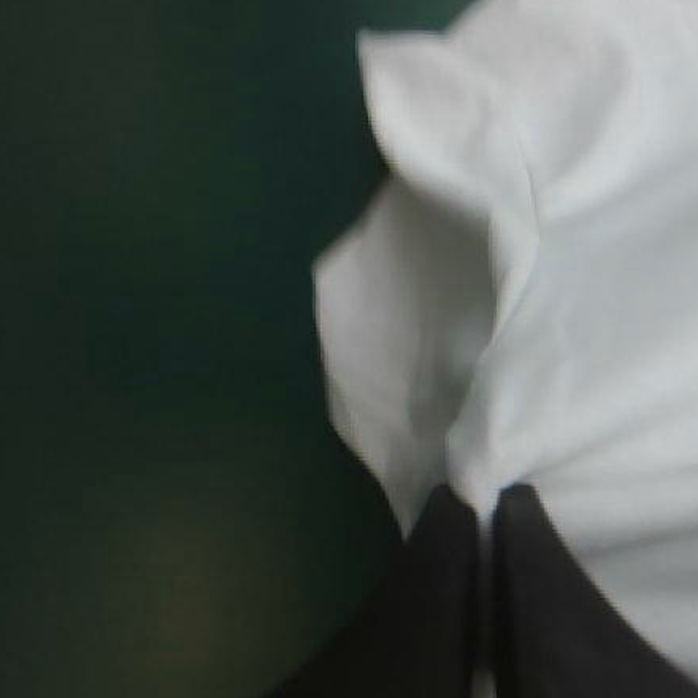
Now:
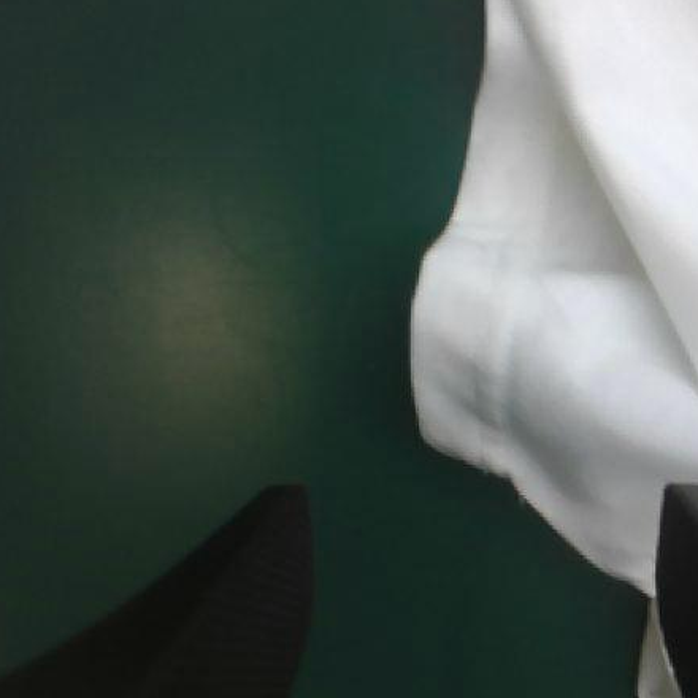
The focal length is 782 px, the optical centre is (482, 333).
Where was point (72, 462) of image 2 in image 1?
out of view
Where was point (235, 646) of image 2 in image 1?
on the gripper
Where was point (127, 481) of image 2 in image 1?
out of view
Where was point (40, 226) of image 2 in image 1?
out of view
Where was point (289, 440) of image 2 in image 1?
out of view
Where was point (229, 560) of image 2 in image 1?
on the gripper
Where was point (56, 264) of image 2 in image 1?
out of view
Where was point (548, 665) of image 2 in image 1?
out of view
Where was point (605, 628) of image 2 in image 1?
out of view
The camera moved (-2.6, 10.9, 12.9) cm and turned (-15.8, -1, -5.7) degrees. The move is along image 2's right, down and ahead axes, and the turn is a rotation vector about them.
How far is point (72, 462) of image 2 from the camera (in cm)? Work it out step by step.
In image 1: out of view, so can't triangulate
Depth by eye ≈ 20.8 cm
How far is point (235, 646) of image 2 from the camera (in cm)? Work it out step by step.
In image 1: it moves with the camera, so can't triangulate
Depth by eye ≈ 8.9 cm
